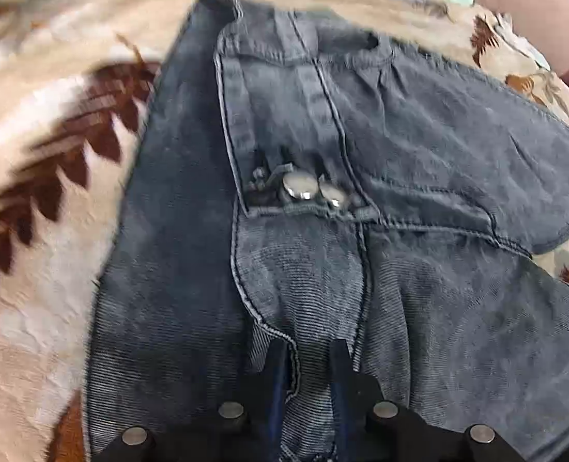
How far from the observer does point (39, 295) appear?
0.370 ft

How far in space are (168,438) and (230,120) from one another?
146 mm

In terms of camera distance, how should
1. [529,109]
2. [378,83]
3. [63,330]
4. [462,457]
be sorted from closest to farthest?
[462,457], [63,330], [378,83], [529,109]

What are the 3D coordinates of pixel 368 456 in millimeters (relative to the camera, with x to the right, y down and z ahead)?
(20, 54, 61)

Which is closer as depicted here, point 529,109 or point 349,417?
point 349,417

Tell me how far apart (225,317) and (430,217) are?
12.9 centimetres

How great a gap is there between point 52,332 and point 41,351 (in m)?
0.011

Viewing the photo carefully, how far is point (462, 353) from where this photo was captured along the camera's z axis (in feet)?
0.481

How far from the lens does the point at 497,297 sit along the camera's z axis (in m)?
0.167

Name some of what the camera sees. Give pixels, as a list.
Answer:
- leaf-patterned beige blanket [13,239]
- pink padded headboard [520,6]

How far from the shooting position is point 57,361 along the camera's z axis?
106mm

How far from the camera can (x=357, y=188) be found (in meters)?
0.167

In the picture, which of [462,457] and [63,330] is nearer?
[462,457]

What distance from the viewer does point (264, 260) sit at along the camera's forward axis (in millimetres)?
141

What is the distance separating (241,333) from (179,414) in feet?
0.148

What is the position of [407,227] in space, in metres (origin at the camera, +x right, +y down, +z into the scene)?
(0.069, -0.003, 0.170)

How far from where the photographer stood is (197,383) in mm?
118

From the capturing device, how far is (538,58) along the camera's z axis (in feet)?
1.467
